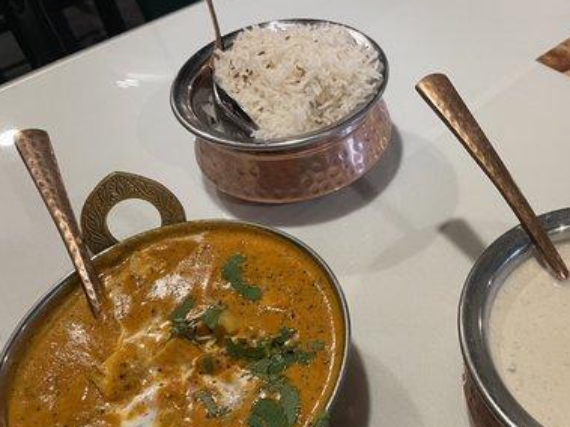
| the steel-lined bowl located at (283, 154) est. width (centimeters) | 11.7 |
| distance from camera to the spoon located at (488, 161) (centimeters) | 48.8 |
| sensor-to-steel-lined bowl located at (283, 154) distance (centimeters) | 53.6 |
